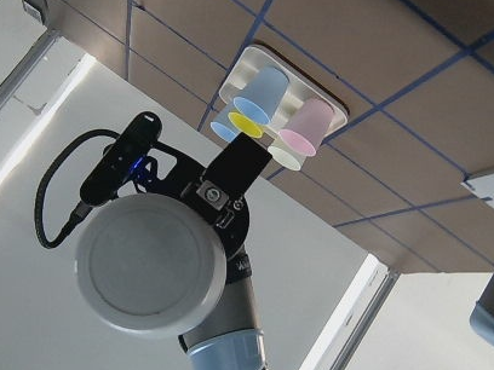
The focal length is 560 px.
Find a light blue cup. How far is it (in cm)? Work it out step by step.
Position in the image: (258, 100)
Edge pixels: (247, 117), (279, 69)
Size in pixels = sqrt((279 - 247)^2 + (117 - 69)^2) = 58 px
Real size: about 9.8 cm
Distance = focal length * real size / size in pixels = 560 * 9.8 / 58 = 94.6 cm
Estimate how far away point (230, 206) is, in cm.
33.8
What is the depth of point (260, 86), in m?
0.977
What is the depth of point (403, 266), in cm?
155.9
